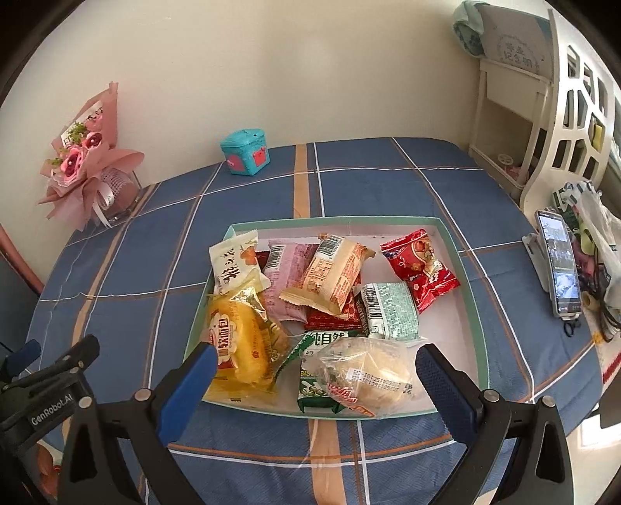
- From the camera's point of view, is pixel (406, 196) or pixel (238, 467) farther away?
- Pixel (406, 196) is further away.
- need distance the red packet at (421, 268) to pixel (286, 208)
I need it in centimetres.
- 23.4 cm or so.
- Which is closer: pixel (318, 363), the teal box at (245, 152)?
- Pixel (318, 363) is in front.
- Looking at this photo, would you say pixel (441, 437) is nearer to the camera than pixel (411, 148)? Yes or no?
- Yes
